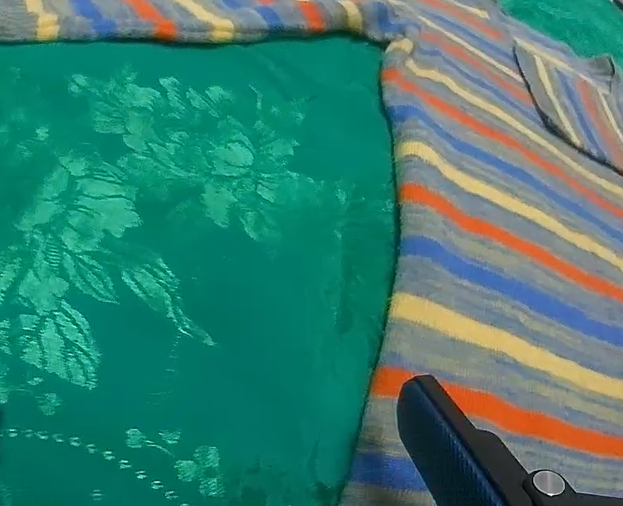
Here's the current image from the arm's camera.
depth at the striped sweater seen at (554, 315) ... 19.0 cm
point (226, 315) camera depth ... 14.1 cm
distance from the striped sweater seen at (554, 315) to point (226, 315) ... 14.0 cm
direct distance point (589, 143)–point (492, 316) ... 21.2 cm
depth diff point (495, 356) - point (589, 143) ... -13.9 cm
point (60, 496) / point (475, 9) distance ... 44.4 cm
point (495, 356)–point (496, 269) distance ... 4.0 cm
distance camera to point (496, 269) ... 19.0 cm
